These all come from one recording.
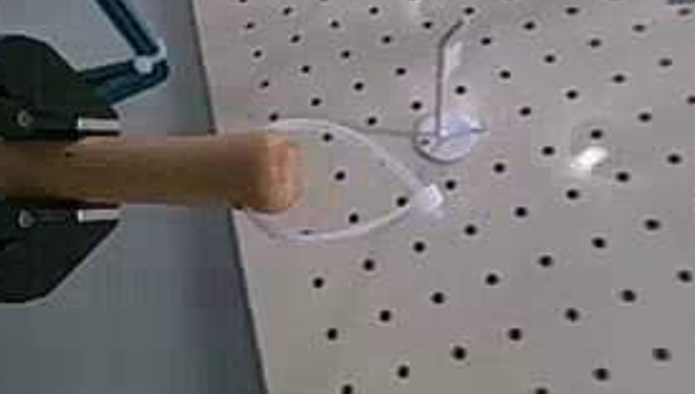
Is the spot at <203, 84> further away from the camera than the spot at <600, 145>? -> yes
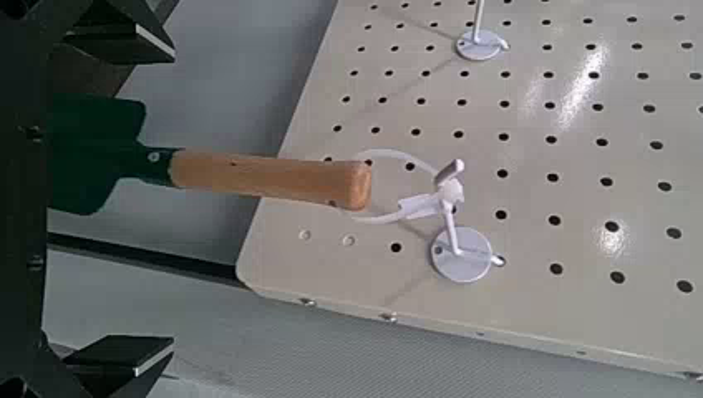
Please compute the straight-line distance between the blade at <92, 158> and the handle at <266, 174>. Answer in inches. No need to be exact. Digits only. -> 4
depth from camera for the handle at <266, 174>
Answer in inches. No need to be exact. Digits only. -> 6
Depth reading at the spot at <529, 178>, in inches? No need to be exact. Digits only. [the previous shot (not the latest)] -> 12
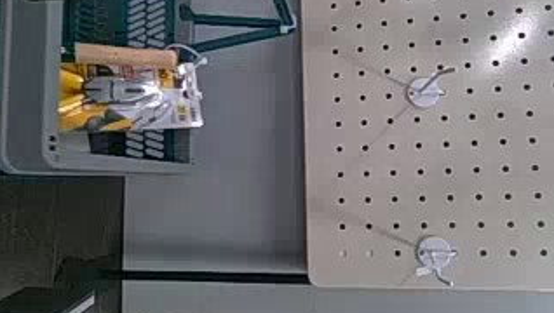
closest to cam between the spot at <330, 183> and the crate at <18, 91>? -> crate at <18, 91>
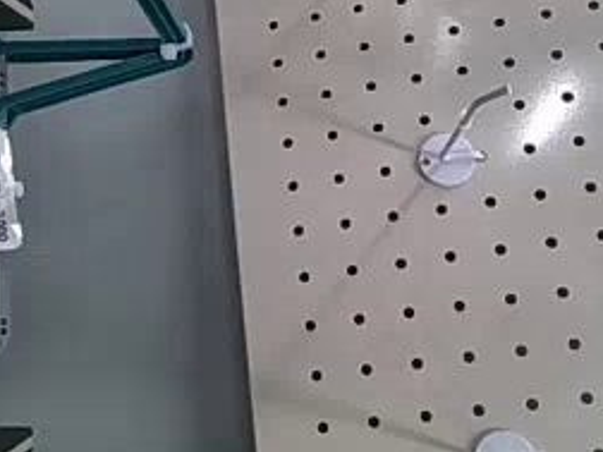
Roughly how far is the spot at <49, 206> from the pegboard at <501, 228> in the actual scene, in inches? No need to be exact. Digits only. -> 12
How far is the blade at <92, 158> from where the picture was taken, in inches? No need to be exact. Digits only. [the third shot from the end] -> 7
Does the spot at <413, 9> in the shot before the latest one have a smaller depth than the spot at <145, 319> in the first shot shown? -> no
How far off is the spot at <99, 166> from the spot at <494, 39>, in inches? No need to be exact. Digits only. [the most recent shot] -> 11
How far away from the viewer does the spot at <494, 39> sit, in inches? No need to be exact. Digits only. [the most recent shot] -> 13
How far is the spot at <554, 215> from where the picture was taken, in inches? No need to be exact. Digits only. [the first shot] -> 11
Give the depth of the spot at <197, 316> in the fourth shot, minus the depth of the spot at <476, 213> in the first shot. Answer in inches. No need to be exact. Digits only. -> 2
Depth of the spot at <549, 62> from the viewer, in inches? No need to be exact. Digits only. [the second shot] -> 10
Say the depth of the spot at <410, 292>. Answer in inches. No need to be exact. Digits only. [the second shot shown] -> 8
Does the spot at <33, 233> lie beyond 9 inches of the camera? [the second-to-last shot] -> yes
